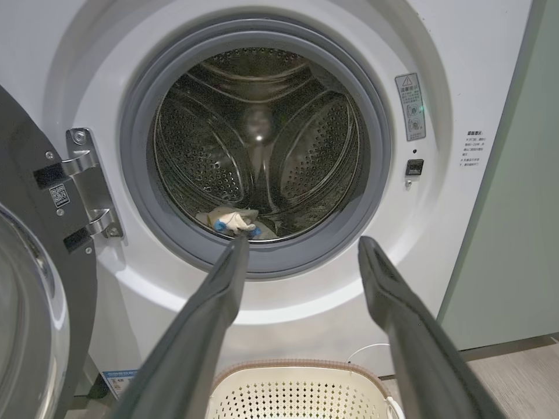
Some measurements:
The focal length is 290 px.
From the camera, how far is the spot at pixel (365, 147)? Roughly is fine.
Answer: 36 cm
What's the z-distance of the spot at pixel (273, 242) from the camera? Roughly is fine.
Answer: 49 cm
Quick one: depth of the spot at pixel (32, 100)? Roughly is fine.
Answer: 29 cm
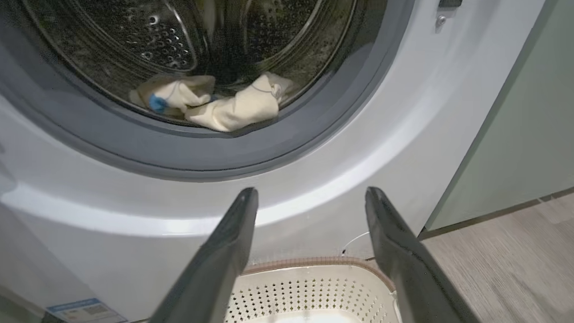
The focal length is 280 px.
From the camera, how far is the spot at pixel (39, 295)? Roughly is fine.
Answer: 38 cm
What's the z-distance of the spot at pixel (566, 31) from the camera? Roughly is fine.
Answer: 25 cm
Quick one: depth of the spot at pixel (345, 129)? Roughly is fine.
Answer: 31 cm
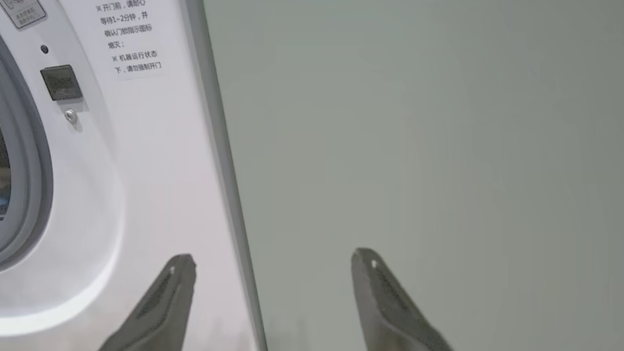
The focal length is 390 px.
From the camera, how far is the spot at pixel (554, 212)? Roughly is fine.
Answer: 29 cm
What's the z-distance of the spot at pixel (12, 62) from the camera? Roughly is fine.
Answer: 24 cm
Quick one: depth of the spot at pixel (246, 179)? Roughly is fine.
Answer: 27 cm
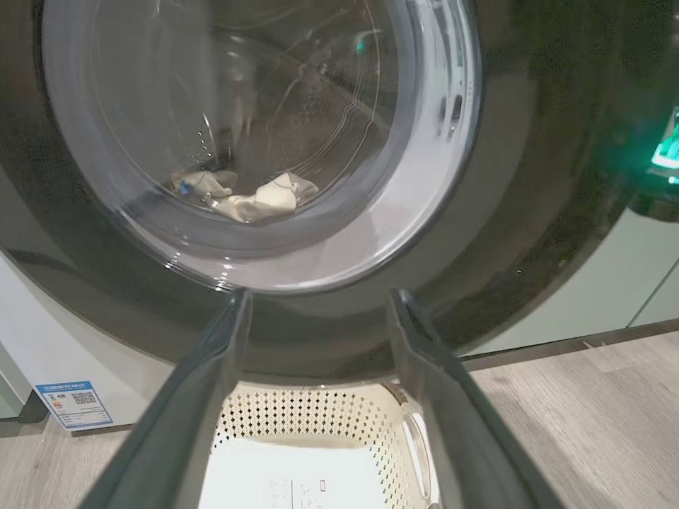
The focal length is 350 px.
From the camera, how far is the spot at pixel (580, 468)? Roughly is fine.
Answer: 56 cm
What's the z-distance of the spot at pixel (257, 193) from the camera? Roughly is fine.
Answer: 44 cm
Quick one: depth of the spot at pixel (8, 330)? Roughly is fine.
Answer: 36 cm
